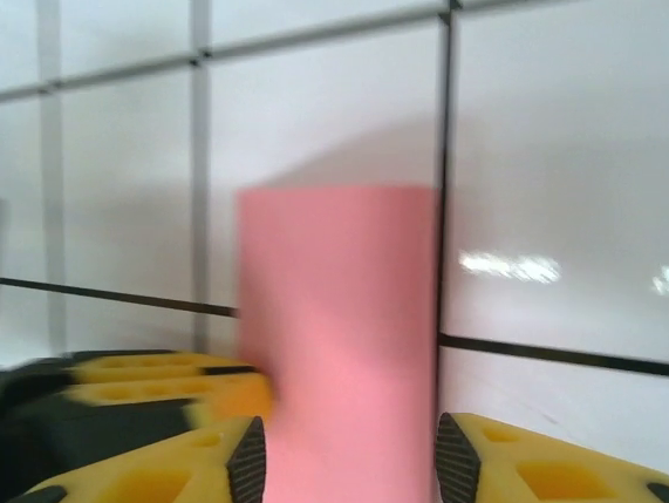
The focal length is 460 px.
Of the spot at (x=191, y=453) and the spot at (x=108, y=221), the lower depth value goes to the spot at (x=191, y=453).
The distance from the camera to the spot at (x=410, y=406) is 15.0cm.
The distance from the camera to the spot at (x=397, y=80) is 14.8cm.
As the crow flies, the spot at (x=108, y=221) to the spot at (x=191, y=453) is 17.2cm.
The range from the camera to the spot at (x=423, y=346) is 14.7cm.
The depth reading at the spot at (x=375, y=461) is 15.7cm.
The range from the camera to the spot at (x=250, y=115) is 17.6cm.
